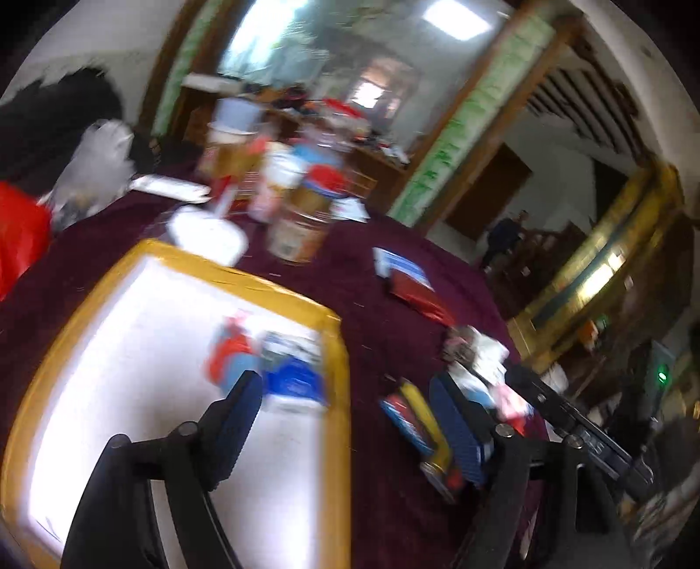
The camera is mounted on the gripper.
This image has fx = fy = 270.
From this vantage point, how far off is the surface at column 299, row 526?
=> Depth: 153 millimeters.
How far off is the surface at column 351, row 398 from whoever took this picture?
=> Looks like 275 millimeters.
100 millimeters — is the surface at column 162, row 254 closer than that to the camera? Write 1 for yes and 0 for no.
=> 0
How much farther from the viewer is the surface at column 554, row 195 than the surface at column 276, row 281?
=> 3377 millimeters farther.
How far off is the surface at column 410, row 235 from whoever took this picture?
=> Maybe 725 millimeters.
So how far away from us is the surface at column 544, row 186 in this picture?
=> Maybe 3689 millimeters.
